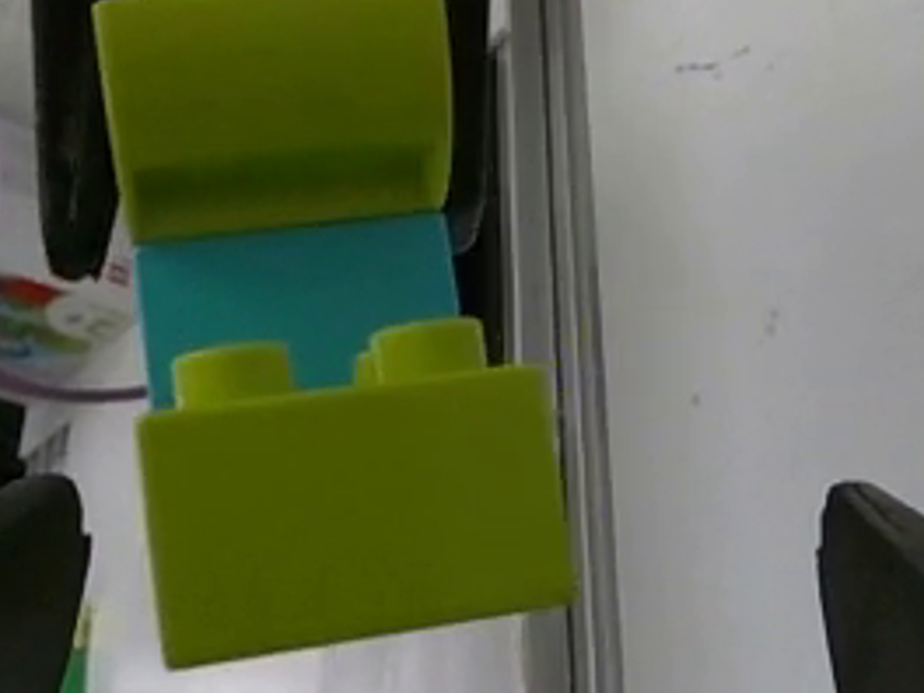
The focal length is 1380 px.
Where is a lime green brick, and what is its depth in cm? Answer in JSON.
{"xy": [271, 103], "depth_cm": 12.6}
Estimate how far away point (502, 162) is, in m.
0.626
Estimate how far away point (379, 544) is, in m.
0.115
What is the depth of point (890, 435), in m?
0.414
